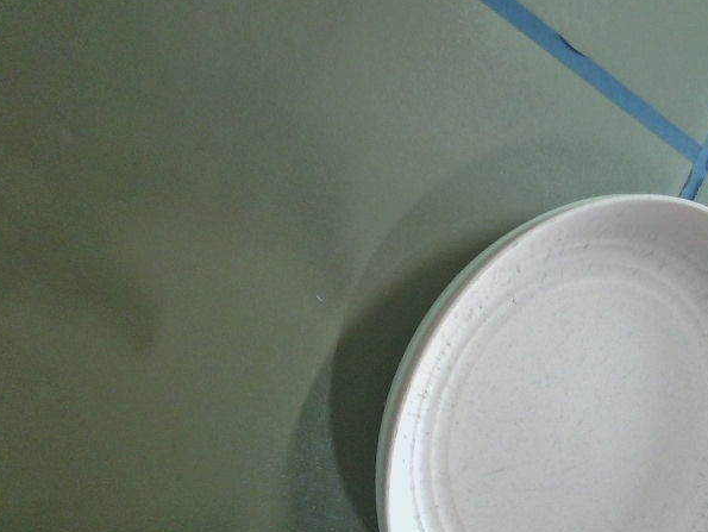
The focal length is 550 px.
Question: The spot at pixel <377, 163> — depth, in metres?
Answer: approx. 0.229 metres

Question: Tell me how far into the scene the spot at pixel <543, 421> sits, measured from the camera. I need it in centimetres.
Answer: approx. 25.1 centimetres

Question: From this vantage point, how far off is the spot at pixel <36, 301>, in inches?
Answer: approx. 7.8 inches

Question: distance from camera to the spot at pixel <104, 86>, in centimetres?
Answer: approx. 19.7 centimetres

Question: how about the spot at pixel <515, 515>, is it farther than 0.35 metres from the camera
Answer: no

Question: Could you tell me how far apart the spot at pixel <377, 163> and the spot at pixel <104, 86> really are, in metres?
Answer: approx. 0.105 metres

